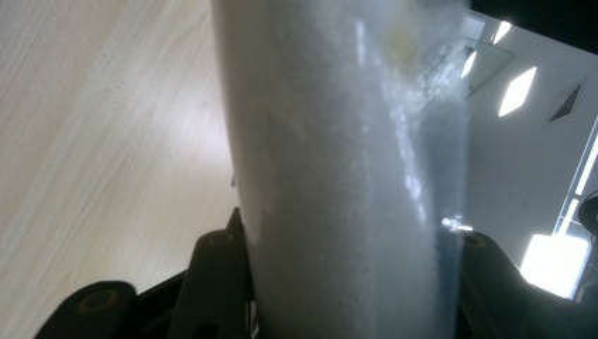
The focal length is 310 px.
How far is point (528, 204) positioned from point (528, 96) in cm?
64.6

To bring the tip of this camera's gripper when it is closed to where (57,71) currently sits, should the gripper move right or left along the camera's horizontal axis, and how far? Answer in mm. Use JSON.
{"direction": "left", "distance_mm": 138}

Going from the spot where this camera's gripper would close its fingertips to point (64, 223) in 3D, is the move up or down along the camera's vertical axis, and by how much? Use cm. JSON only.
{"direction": "down", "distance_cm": 3.1}

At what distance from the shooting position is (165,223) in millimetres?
347

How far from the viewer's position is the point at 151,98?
0.791 feet

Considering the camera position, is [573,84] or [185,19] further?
[573,84]

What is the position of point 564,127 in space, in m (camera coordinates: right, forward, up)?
(1.152, 1.315, 0.180)

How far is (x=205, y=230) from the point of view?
47.7 centimetres

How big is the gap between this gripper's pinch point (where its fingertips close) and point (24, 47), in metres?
0.16

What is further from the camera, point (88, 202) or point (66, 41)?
point (88, 202)

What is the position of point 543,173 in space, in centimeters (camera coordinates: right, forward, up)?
(104.5, 129.5, -1.5)

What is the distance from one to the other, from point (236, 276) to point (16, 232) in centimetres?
18.9

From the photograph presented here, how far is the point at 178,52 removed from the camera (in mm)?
250

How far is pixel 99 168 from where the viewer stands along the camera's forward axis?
219 mm

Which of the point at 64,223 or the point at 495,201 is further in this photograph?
the point at 495,201

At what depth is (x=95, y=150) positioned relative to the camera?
20.9 cm

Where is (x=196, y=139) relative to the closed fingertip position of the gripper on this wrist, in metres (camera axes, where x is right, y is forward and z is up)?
(-0.120, 0.224, 0.040)

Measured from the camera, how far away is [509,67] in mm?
1839

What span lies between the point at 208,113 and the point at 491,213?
152.4 cm

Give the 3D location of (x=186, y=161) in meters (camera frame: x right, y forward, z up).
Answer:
(-0.122, 0.336, 0.009)

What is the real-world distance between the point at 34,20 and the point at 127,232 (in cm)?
19.3

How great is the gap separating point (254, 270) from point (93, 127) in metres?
0.19

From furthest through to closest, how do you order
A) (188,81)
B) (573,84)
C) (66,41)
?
(573,84) → (188,81) → (66,41)

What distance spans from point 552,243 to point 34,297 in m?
1.45

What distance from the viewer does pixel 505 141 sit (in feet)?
5.16

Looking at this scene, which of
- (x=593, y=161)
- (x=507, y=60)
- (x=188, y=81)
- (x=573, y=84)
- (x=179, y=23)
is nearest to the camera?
(x=179, y=23)

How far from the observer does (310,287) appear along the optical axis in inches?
2.55
